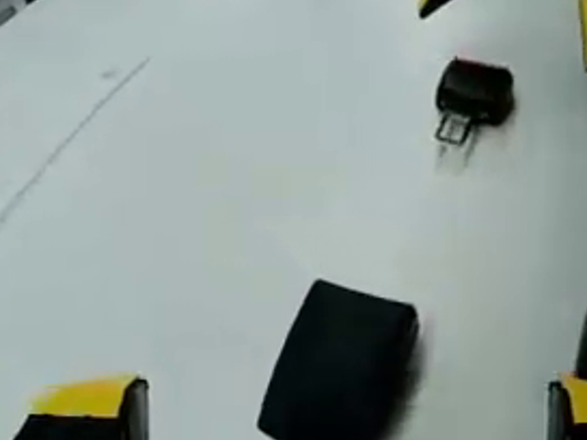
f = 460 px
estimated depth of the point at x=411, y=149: 286mm
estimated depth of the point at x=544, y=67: 313mm
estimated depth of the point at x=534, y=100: 292mm
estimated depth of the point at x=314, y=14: 441mm
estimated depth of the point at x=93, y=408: 89mm
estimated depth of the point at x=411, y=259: 235mm
